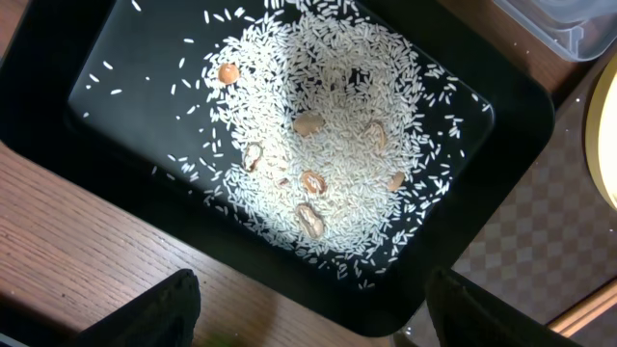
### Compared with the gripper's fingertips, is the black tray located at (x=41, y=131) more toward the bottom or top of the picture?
top

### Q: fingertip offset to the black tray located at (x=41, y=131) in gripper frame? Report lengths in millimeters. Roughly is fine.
left: 157; up: 15; forward: 102

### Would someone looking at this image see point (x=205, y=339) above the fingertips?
no

